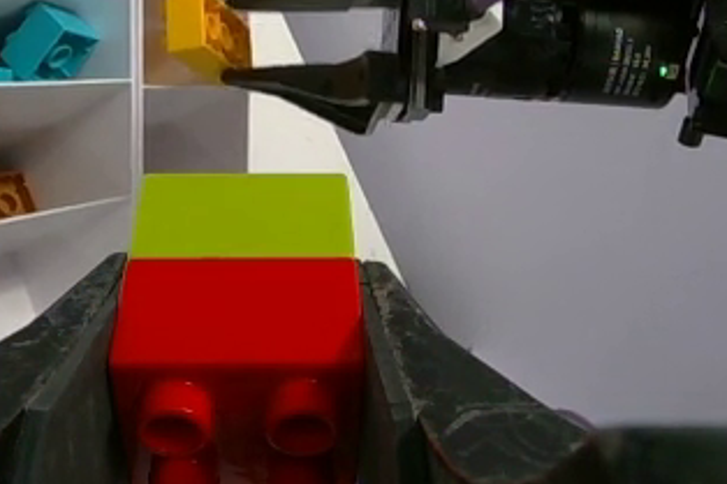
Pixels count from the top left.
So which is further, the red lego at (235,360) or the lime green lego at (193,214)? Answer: the lime green lego
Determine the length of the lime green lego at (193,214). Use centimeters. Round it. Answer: 3 cm
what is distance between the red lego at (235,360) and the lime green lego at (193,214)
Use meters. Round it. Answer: 0.03 m
